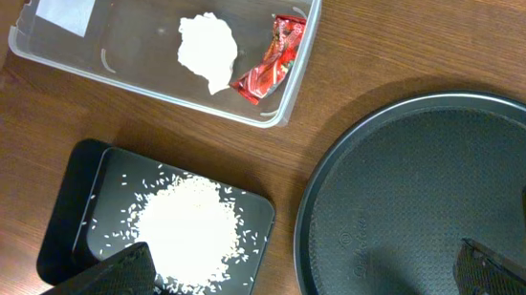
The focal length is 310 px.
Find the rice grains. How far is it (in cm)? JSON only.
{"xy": [186, 228], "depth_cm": 40.1}
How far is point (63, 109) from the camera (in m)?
0.441
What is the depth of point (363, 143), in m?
0.382
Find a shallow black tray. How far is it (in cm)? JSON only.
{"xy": [82, 181], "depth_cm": 40.7}
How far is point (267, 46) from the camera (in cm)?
40.7
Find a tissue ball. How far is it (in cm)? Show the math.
Pixel: (208, 49)
Edge pixels: (207, 12), (207, 79)
Size in pixels = 79 - 12 = 67 px
Real size: about 8.5 cm
Depth = focal length * real size / size in pixels = 310 * 8.5 / 67 = 39.3 cm
